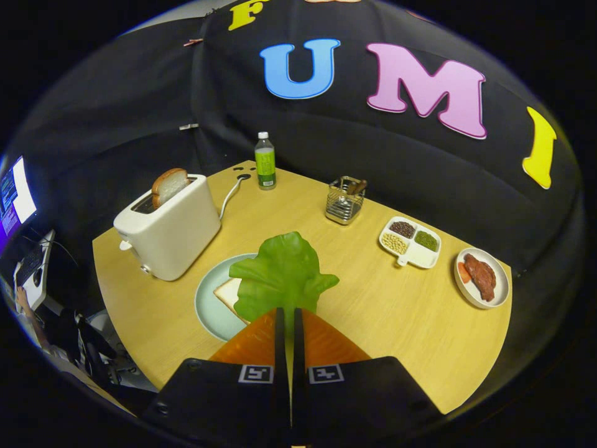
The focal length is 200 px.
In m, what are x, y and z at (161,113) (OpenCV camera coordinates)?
(-0.667, -0.643, 0.692)

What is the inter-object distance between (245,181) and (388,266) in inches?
22.89

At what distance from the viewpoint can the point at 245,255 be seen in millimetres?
382

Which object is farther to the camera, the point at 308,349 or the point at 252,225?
the point at 252,225

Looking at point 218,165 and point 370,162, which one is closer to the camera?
point 370,162

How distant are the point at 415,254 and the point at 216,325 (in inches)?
16.91

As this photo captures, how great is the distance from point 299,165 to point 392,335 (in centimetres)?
69.4

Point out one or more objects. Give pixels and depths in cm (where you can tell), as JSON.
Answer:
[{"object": "small dish", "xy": [482, 278]}, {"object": "wire basket", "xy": [345, 201]}, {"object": "bottle", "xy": [265, 162], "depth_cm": 59.2}, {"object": "bread slice", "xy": [231, 294], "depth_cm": 30.9}, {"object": "toaster", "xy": [170, 228], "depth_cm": 31.3}, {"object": "wooden table", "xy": [386, 311], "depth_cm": 30.7}]

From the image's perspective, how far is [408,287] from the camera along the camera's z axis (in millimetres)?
346

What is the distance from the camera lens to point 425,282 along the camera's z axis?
35.2 cm

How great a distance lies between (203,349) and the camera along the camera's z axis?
0.242 meters

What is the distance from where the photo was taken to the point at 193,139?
36.07 inches

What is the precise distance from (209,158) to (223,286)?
3.123 feet

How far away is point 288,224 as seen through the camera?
20.23 inches

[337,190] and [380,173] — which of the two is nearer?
[337,190]

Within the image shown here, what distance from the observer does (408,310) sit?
0.302m

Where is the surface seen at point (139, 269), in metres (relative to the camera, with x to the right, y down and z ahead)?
(-0.382, 0.120, 0.370)

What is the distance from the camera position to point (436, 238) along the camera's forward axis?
437mm
